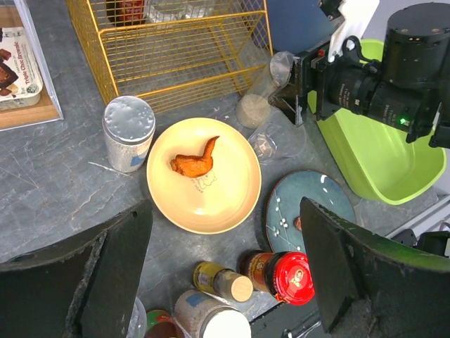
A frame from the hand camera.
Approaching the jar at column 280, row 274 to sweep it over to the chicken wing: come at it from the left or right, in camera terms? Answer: right
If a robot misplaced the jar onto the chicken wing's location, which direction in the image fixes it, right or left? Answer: right
